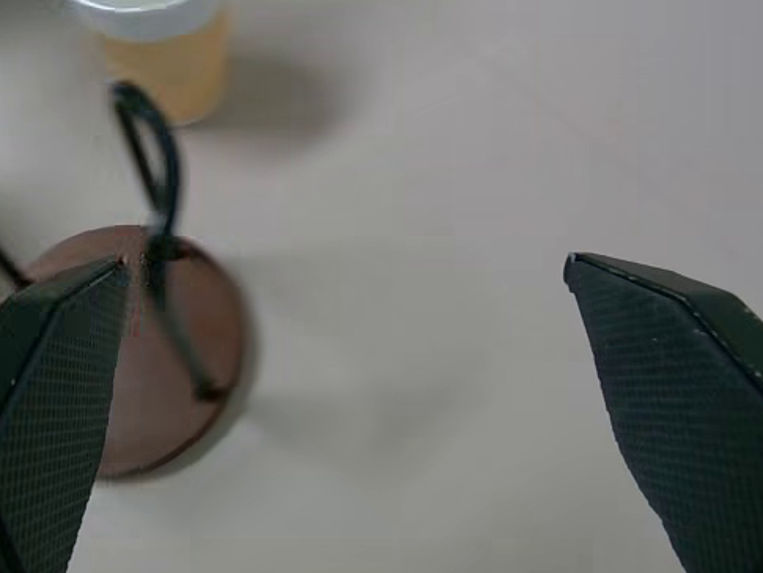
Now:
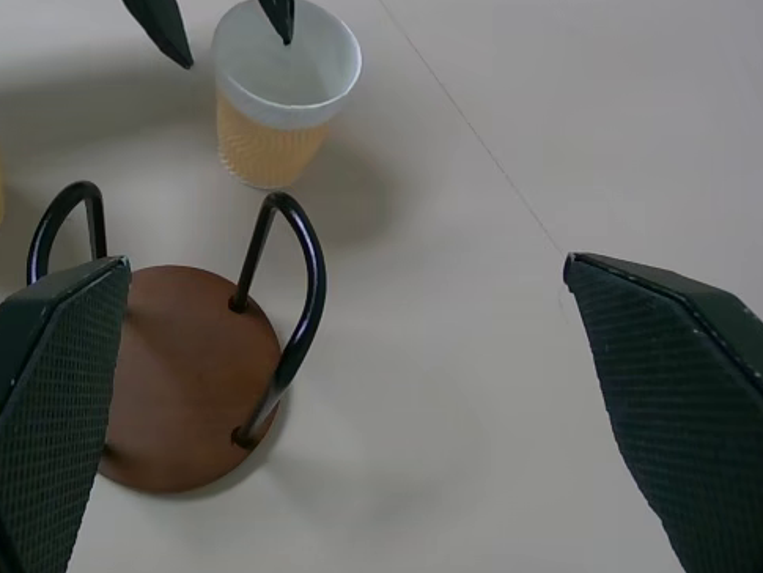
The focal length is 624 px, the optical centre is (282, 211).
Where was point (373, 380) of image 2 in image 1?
[348, 290]
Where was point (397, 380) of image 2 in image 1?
[375, 282]
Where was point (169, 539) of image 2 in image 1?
[153, 521]
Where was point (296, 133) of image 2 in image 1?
[178, 40]
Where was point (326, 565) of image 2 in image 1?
[338, 505]
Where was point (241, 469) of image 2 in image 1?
[219, 425]
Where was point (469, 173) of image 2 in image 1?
[409, 43]
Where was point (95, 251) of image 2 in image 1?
out of view
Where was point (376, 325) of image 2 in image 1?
[339, 230]
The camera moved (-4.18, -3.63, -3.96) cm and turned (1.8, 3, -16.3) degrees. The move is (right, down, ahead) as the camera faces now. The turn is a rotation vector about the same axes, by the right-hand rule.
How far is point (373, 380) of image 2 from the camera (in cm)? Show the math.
Same point in image 1: (348, 290)
Lens distortion: small
Corrected for the turn = (348, 290) rotated by (-1.8, -3, 16.3) degrees = (288, 320)
Shift in x = 288 - 373 = -85 px
Pixels from centre = 288 - 282 = 6 px
Depth = (focal length * move right - pixels from centre * move ahead) / shift = (624 * (-4.18) - 6 * (-3.96)) / (-85) = (-2608.32 - (-23.76)) / (-85) = -2584.56 / (-85) = 30.4 cm
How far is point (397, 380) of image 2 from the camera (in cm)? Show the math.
Same point in image 1: (375, 282)
Lens distortion: small
Corrected for the turn = (375, 282) rotated by (-1.8, -3, 16.3) degrees = (316, 320)
Shift in x = 316 - 397 = -81 px
Pixels from centre = 316 - 282 = 34 px
Depth = (focal length * move right - pixels from centre * move ahead) / shift = (624 * (-4.18) - 34 * (-3.96)) / (-81) = (-2608.32 - (-134.64)) / (-81) = -2473.68 / (-81) = 30.5 cm
